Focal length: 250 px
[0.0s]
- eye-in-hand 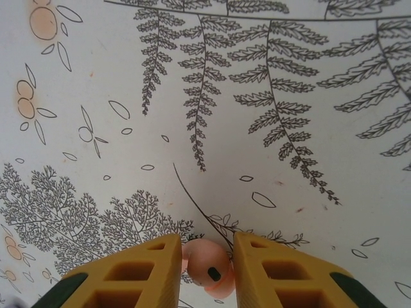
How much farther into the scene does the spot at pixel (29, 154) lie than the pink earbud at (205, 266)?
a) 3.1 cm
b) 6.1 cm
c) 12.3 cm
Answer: a
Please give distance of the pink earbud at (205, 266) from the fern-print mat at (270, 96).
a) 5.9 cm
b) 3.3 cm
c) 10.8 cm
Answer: a
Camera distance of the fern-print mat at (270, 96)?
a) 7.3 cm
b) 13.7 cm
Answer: a
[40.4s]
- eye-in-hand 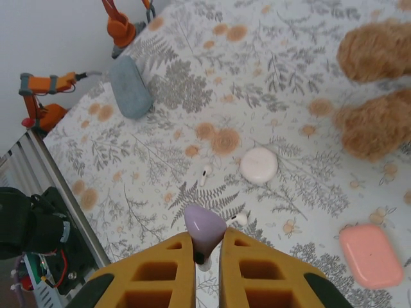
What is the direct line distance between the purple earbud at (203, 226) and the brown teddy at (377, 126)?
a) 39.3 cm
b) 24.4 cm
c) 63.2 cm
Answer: b
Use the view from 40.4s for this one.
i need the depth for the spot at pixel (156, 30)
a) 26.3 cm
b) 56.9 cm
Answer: b
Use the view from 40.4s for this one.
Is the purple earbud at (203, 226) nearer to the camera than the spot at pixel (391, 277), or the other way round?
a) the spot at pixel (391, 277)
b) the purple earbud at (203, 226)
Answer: b
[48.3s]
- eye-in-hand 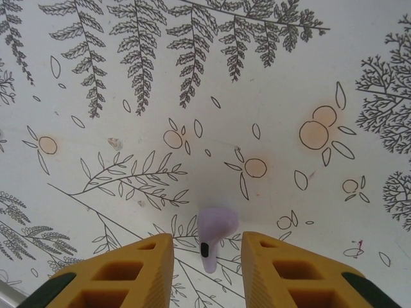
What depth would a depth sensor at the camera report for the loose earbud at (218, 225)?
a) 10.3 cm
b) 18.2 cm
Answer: a
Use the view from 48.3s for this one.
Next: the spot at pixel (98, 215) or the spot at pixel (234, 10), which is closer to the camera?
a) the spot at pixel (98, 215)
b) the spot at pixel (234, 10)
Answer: b
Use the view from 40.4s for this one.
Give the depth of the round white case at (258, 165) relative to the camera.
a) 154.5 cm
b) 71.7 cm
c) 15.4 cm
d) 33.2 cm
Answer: d
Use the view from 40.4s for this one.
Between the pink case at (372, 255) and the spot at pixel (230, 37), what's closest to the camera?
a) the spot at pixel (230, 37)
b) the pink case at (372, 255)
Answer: b
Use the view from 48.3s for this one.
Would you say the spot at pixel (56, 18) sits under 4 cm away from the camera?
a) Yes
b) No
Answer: b
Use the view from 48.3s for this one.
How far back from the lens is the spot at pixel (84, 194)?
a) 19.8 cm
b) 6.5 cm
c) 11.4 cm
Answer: c
